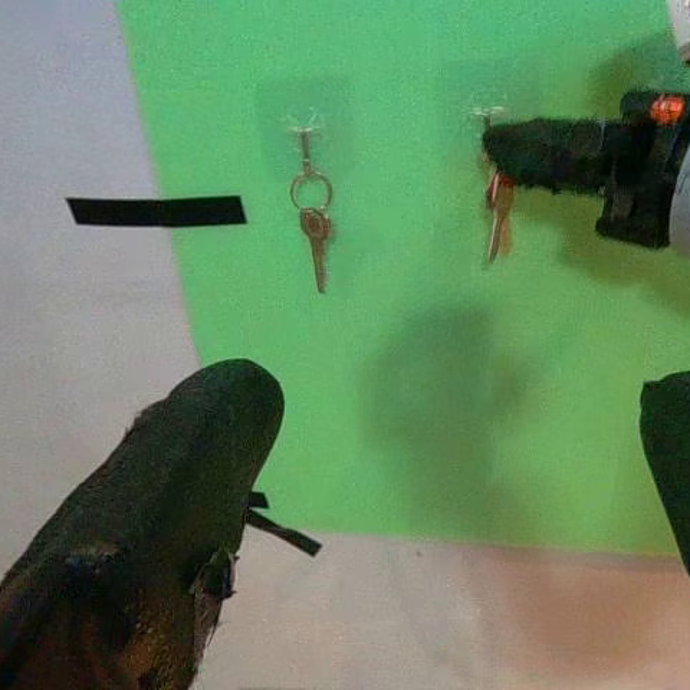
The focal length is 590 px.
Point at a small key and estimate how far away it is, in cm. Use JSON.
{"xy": [312, 219], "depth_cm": 33.2}
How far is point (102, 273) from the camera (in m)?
0.366
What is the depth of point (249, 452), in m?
0.088
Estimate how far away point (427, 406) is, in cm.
38.5
